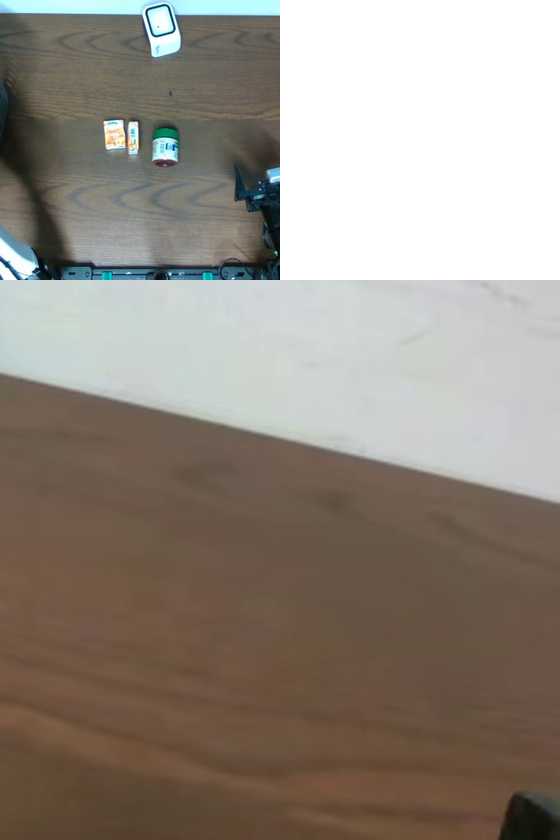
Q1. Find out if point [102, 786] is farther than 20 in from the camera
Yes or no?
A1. no

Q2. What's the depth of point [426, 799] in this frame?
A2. That's 13.7 in.

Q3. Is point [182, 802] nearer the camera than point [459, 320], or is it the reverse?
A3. That would be point [182, 802].

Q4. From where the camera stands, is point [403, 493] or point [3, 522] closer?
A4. Point [3, 522] sits closer.

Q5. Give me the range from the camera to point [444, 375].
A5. Looks like 24.2 in.

